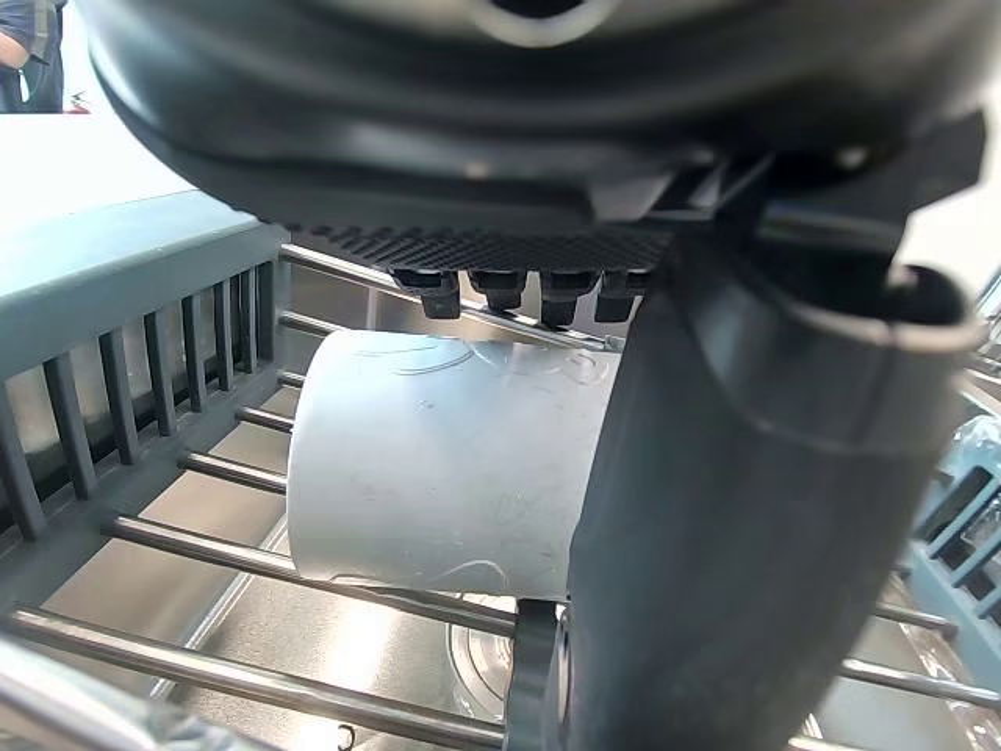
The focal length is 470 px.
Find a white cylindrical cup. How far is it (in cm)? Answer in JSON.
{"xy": [440, 471], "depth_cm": 10.5}
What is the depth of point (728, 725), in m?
0.063
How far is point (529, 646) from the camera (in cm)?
10.7
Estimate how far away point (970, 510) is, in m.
0.227
